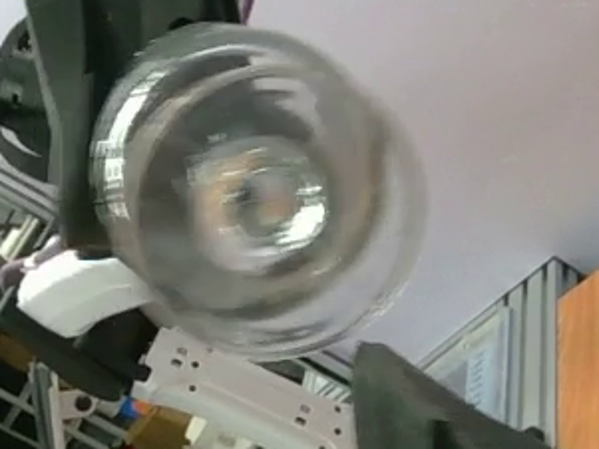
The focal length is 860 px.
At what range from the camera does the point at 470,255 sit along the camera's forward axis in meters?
0.94

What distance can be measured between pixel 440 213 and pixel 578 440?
278 millimetres

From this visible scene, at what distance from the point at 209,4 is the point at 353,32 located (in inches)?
20.87

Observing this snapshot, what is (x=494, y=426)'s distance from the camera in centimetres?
10.6

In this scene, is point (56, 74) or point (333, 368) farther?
point (333, 368)

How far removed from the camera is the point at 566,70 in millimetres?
782

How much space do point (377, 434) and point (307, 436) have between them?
0.55 metres

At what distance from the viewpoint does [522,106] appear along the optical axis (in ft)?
2.67

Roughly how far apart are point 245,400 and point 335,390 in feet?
1.42

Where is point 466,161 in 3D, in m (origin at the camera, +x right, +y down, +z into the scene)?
(0.160, -0.061, 0.867)

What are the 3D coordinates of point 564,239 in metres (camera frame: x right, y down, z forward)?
(0.264, 0.016, 0.906)

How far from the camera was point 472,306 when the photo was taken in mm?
994

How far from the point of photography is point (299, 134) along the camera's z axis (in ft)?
0.53

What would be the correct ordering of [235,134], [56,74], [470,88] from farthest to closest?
[470,88] > [56,74] > [235,134]

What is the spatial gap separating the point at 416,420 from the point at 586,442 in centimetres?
66.3

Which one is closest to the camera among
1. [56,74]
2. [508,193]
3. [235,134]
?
[235,134]

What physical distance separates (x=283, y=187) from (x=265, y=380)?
528 millimetres

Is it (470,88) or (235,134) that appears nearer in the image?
(235,134)

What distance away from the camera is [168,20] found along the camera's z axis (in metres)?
0.27

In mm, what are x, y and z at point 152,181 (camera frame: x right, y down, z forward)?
(-28, -8, 160)

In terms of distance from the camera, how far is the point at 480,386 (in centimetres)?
91.3

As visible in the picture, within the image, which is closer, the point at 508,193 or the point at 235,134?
the point at 235,134

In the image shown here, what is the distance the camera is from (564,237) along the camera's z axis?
0.90m
